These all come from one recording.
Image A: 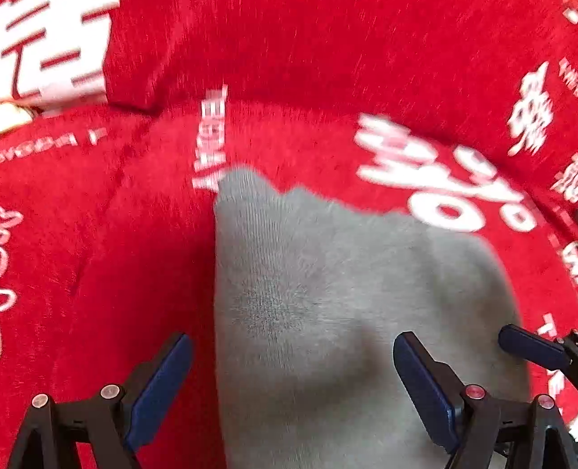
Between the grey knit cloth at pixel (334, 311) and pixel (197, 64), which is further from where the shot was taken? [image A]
pixel (197, 64)

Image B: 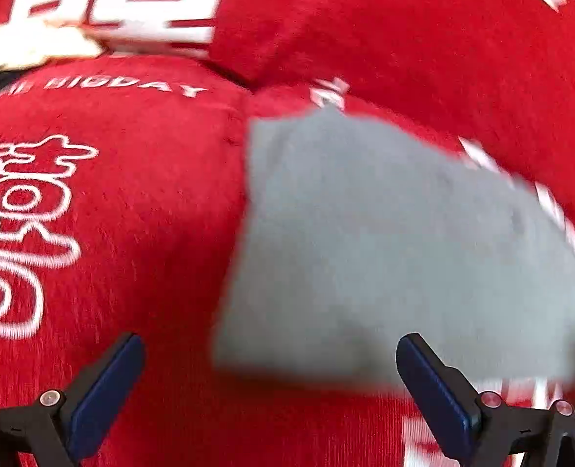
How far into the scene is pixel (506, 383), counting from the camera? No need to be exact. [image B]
around 15 cm

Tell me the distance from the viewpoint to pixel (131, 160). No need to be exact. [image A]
around 29 cm

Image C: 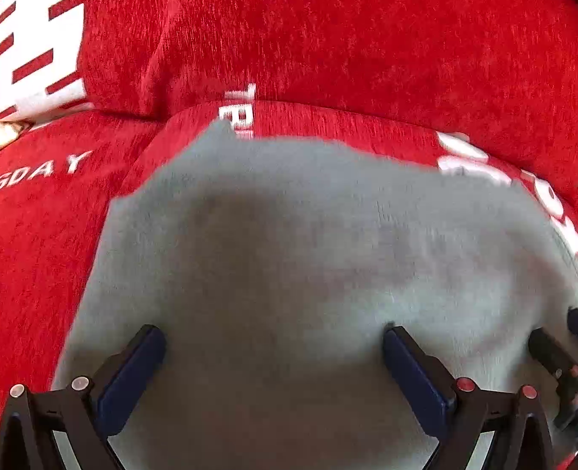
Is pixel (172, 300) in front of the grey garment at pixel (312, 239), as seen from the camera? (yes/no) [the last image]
yes

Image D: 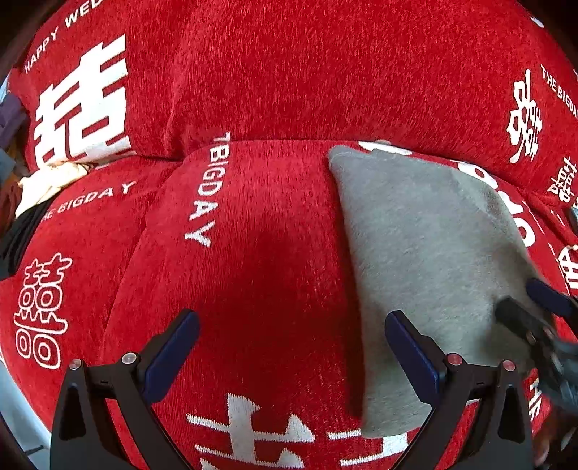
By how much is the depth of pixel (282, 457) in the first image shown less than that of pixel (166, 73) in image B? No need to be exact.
22 cm

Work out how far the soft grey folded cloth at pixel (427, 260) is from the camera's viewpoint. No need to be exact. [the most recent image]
around 14 cm

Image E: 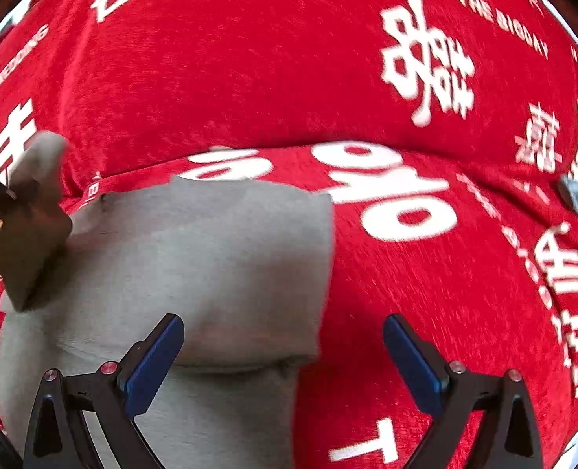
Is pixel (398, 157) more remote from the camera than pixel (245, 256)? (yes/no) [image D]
yes

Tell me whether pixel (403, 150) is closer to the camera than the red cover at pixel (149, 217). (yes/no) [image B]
no

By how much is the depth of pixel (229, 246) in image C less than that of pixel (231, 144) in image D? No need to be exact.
18 cm

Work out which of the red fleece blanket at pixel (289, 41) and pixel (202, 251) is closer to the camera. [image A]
pixel (202, 251)

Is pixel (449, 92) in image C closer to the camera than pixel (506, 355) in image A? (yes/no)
no

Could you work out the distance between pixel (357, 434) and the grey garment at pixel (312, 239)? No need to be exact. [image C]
around 10 cm

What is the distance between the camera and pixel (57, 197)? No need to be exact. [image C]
around 17 cm

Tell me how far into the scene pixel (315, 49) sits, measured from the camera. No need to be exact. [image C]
around 18 cm

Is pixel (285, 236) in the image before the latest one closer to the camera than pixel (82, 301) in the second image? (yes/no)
no

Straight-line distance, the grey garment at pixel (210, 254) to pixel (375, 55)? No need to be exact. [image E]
around 30 cm

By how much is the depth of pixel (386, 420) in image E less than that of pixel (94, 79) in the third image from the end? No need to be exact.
7 cm

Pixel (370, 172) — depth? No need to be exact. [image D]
around 21 cm

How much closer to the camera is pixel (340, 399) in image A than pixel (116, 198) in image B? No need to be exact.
8 cm

